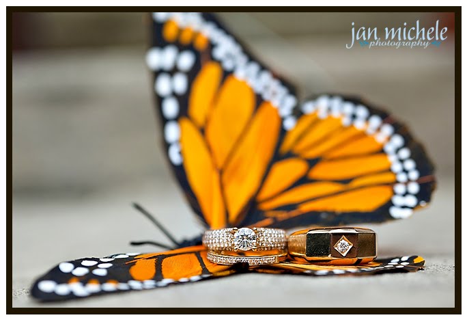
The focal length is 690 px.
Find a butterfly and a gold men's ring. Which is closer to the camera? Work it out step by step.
Butterfly: pixel (255, 163), depth ~ 20.0 cm
Gold men's ring: pixel (333, 245), depth ~ 16.1 cm
Compare the depths: 16.1 < 20.0
Closer to the camera: gold men's ring
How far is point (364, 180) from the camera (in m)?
0.198
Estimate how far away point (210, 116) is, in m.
0.204
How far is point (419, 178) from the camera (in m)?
0.192
